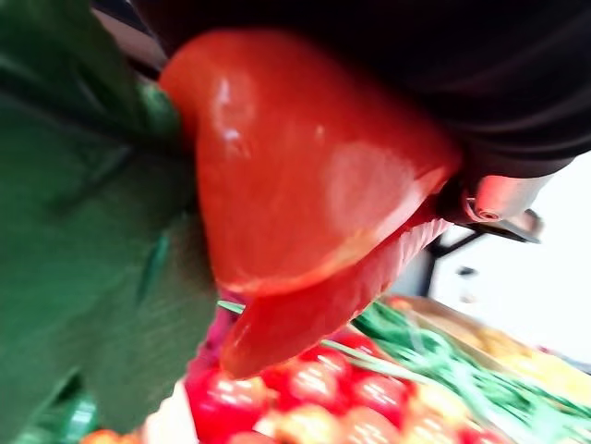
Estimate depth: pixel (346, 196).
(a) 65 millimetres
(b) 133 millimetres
(a) 65 millimetres

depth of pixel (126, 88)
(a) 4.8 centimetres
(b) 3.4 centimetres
(a) 4.8 centimetres

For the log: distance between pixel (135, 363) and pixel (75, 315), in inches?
0.8 inches.

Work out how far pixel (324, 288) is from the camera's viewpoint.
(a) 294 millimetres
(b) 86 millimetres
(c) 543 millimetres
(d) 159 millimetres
(b) 86 millimetres

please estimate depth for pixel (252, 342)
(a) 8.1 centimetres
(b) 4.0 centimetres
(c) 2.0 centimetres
(a) 8.1 centimetres

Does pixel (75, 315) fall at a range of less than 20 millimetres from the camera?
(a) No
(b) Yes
(a) No

